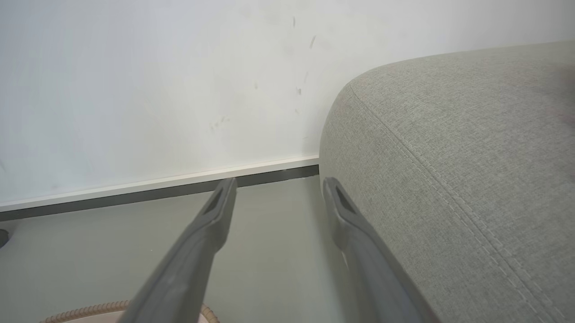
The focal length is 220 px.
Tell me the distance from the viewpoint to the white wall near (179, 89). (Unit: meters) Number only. 0.451
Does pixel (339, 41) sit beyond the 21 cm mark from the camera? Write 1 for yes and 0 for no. 1
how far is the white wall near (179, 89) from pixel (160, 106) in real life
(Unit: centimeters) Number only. 6.3
